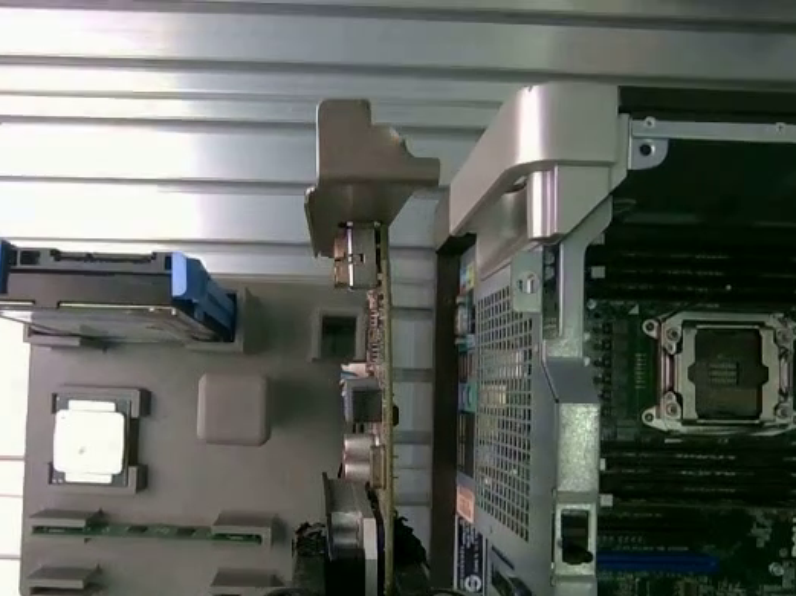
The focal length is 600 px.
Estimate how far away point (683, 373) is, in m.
0.364
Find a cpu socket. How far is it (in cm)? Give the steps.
Location: (723, 362)
Edge pixels: (657, 373), (792, 373)
Span in the image = 792 - 657 = 135 px
Physical span ~ 8.5 cm
Depth = focal length * physical span / span in the image = 600 * 8.5 / 135 = 37.8 cm
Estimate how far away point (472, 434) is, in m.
0.328
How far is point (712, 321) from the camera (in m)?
0.367
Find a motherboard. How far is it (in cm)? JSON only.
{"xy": [700, 335], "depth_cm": 36.6}
